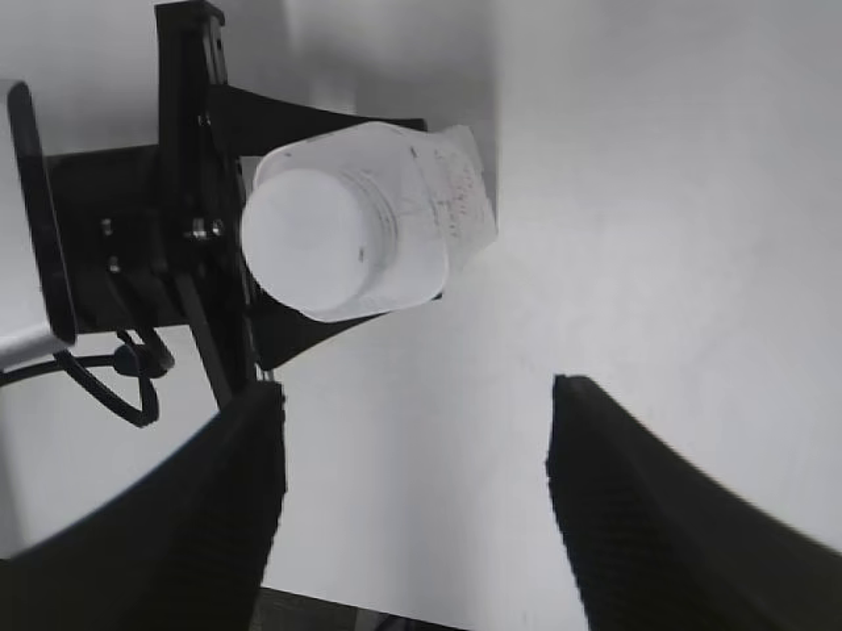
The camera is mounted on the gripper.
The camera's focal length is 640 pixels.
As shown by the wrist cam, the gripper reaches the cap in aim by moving up.
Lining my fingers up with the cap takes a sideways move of 26 mm to the left.
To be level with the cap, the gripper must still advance 59 mm.
